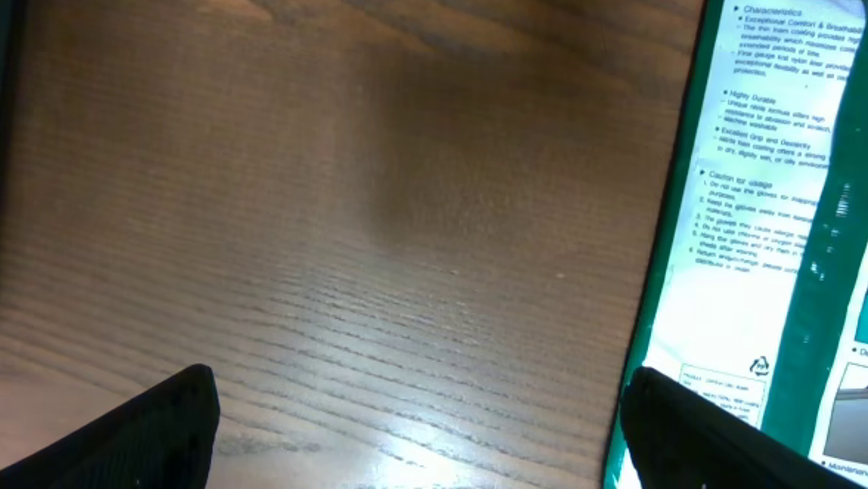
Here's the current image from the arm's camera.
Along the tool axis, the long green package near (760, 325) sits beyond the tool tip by 8.3 cm.
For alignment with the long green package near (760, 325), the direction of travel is right.
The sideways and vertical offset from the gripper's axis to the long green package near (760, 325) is 13.9 cm to the right and 4.8 cm down.
